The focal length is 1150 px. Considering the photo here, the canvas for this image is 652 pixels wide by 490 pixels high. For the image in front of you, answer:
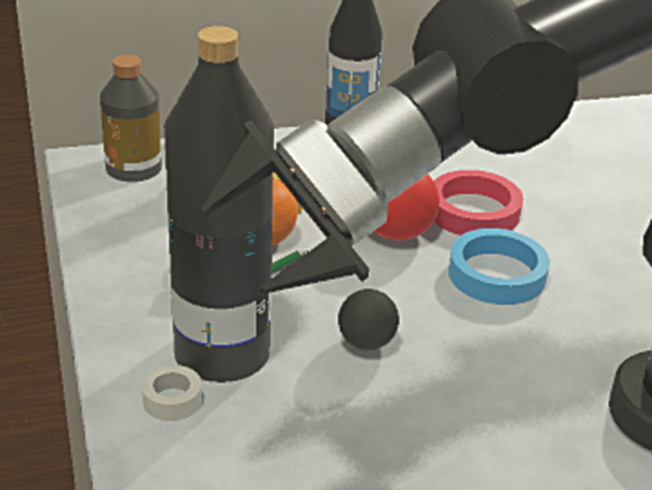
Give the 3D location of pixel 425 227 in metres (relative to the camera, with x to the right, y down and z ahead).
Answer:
(0.103, -0.018, 1.189)

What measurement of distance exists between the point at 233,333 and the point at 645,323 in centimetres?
41.0

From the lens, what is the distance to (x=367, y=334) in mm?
1029

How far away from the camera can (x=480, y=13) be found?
2.569ft

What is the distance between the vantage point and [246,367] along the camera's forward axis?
39.97 inches

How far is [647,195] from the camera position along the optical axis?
131.3 cm

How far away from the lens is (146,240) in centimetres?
119.4

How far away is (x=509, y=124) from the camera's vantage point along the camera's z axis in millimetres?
778

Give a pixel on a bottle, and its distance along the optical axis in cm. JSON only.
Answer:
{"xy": [131, 122], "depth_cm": 124.4}

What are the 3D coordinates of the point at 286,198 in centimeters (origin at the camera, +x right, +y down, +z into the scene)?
(-4.0, -4.7, 116.4)

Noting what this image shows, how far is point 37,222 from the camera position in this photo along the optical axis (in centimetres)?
278.1

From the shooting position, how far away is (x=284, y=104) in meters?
1.66
